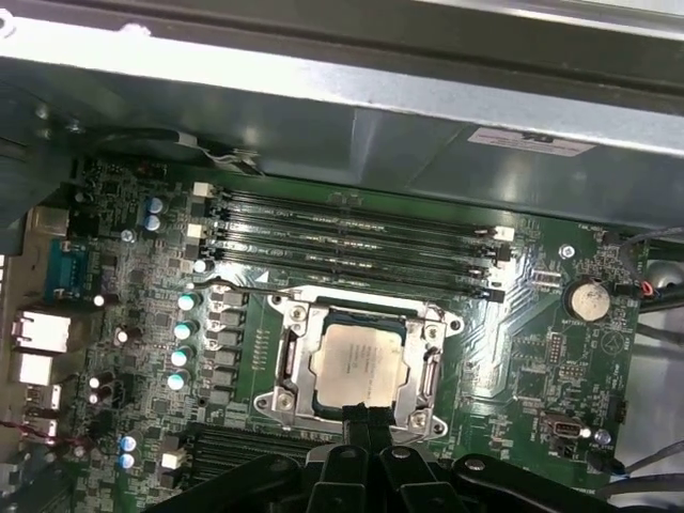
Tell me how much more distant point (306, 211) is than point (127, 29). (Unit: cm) 15.0 cm
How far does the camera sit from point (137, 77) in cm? 7.5 cm
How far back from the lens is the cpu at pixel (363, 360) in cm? 21.7 cm
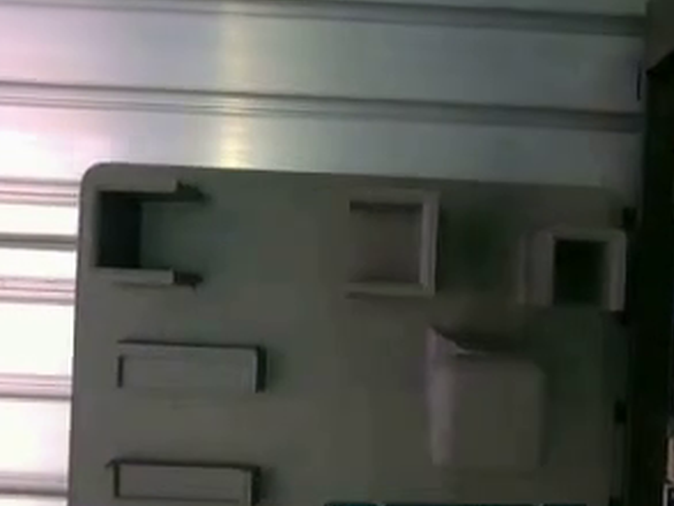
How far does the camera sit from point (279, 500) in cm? 36.2 cm
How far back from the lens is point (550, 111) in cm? 36.7 cm
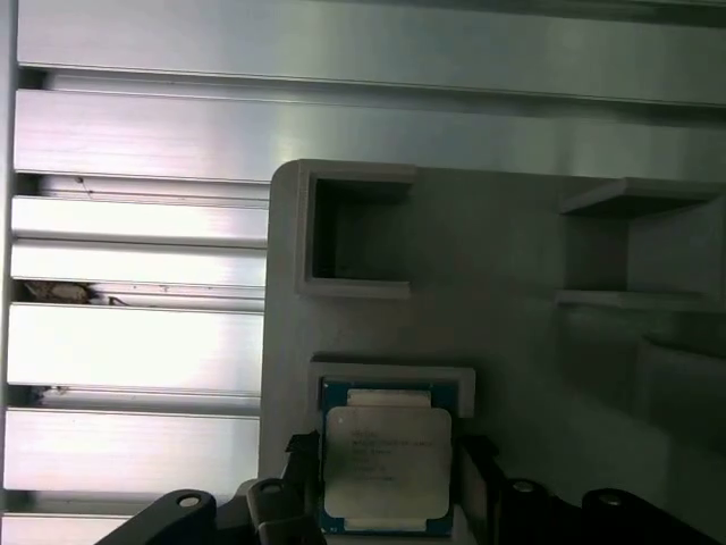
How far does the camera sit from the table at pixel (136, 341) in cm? 16.9 cm
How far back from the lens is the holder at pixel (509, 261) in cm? 16.6 cm
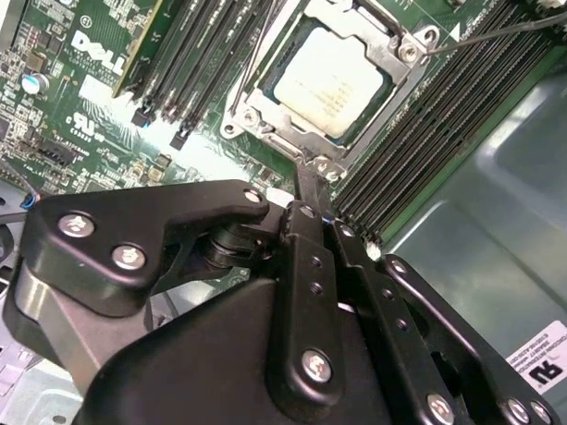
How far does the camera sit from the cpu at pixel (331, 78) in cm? 17.9 cm
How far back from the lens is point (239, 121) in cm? 19.0 cm
